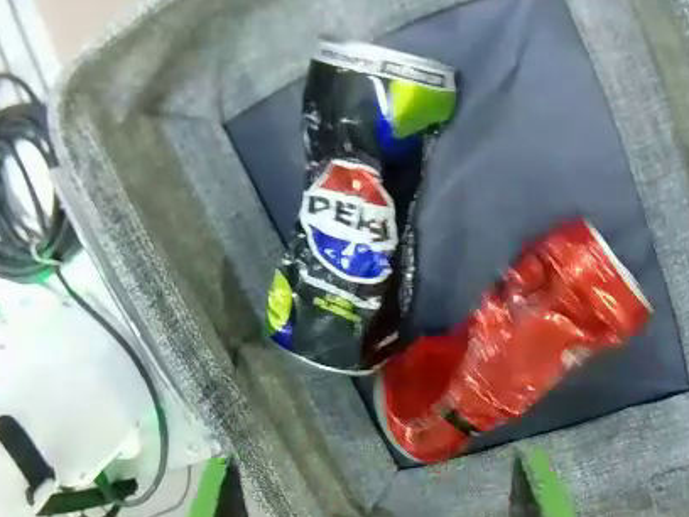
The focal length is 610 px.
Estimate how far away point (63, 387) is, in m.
0.451
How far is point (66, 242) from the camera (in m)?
0.442
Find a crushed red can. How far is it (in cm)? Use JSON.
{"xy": [568, 301], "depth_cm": 22.6}
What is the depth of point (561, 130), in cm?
23.5
